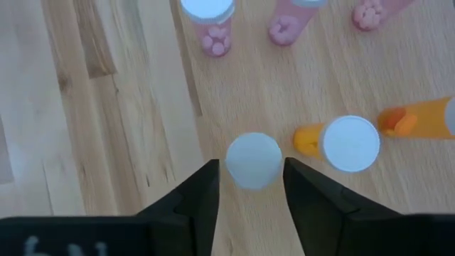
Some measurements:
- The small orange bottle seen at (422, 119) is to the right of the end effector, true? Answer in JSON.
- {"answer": true}
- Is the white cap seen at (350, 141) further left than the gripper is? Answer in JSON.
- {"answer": false}
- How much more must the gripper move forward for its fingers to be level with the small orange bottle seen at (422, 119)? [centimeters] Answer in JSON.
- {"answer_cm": 3.3}
